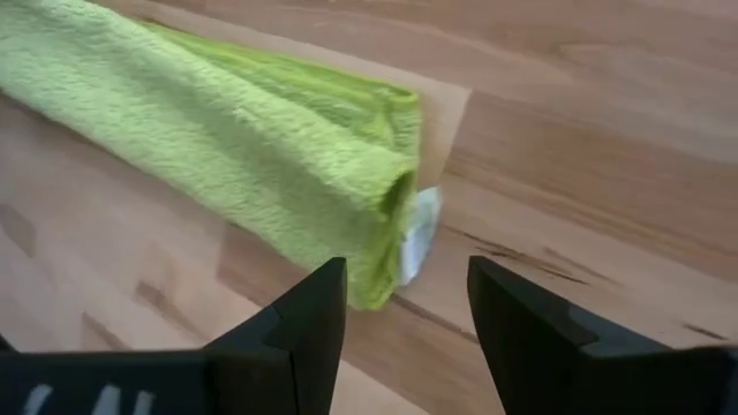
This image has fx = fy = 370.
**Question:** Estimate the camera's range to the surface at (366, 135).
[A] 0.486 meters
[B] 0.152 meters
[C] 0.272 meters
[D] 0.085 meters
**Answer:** B

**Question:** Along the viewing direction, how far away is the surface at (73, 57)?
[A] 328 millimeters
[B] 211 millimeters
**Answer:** B

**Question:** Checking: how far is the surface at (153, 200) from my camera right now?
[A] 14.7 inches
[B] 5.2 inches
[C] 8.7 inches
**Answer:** C

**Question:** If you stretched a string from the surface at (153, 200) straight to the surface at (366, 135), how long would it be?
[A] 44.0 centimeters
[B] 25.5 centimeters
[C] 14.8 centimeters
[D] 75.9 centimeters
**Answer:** C

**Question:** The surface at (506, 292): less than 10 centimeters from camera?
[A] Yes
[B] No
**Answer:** A

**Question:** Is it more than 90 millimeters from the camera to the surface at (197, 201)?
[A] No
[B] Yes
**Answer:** B

